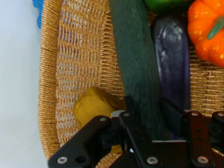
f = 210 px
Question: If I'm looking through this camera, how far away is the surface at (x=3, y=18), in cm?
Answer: Maybe 41.8 centimetres.

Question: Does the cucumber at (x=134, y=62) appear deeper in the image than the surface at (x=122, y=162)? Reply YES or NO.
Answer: YES

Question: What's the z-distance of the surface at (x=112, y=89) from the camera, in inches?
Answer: I'd estimate 11.8 inches.

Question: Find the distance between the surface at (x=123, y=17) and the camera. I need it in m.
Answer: Its depth is about 0.201 metres.

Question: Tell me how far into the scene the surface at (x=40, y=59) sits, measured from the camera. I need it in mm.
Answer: Roughly 265 millimetres.

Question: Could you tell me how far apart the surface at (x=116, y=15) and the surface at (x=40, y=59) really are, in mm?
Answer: 115 millimetres

